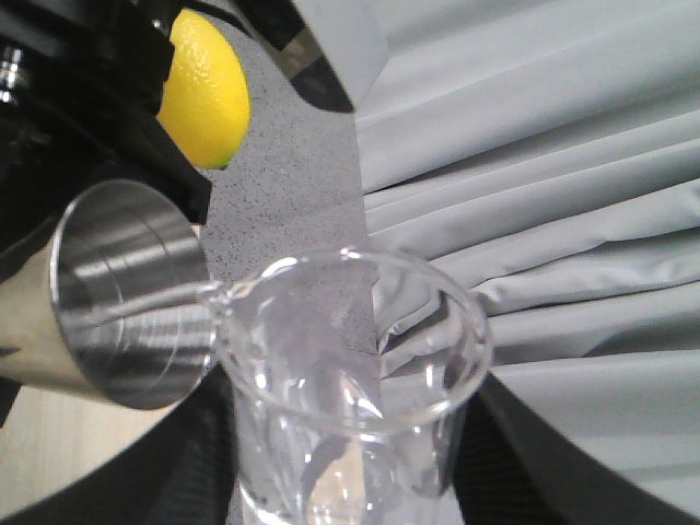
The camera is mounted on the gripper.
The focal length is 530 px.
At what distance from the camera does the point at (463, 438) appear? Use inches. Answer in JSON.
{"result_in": 4.0}
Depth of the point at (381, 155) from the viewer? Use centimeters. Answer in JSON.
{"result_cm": 68.2}
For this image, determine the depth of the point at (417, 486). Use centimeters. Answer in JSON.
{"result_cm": 9.2}
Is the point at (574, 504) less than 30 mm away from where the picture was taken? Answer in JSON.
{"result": false}
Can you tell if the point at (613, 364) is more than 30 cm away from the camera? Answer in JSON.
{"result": true}
